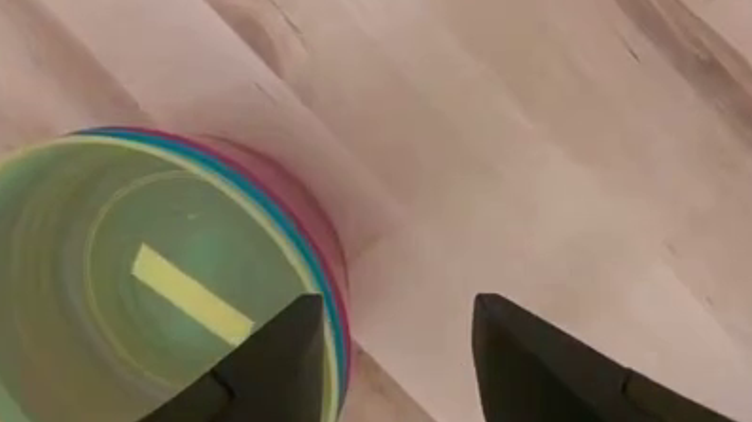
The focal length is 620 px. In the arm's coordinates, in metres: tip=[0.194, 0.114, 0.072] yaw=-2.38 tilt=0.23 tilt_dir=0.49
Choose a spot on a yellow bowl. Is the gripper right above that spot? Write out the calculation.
Yellow bowl: at (108, 313)
Where the gripper would land: (445, 191)
Gap right in the image ≈ -0.109 m
Gap up in the image ≈ -0.044 m
Image right, in the arm's axes = (cos(yaw), sin(yaw)) = (cos(-2.38), sin(-2.38)) = (-0.724, -0.690)
Image up, in the arm's axes = (-sin(yaw), cos(yaw)) = (0.690, -0.724)
Move = gap right * image right + gap up * image up = -0.109 * (-0.724, -0.690) + (-0.044) * (0.690, -0.724) = (0.049, 0.107) m
Target = tip + move = (0.194, 0.114) + (0.049, 0.107) = (0.243, 0.221) m
Distance to move = sqrt(0.049^2 + 0.107^2) = 0.118 m
Lined up (within 0.02 m)? 0.118 >= 0.02, so no
